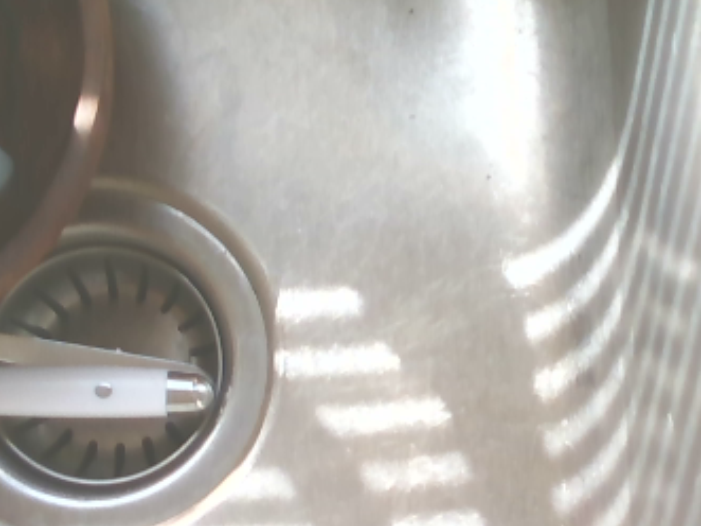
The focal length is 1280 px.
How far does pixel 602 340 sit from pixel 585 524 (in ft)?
0.188

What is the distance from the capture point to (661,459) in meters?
0.360

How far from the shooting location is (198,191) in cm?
41.1

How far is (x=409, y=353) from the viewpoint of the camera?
40.0cm

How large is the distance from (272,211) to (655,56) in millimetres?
128

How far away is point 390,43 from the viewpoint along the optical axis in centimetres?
41.1

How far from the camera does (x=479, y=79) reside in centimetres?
40.7

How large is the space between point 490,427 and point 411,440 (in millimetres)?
25

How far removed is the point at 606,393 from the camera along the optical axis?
392 mm

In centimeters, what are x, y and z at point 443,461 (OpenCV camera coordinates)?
(2.9, 6.2, 39.5)

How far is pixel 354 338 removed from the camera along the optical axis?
402 mm

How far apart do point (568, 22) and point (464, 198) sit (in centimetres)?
6.3

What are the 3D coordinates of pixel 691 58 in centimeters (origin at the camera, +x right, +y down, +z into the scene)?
(8.4, -5.0, 31.6)

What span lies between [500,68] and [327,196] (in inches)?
2.66

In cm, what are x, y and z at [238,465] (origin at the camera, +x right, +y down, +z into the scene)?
(-3.5, 6.3, 40.2)

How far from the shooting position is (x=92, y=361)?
0.412 m

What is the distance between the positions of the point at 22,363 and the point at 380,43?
15.1cm

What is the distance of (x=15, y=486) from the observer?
0.407 meters
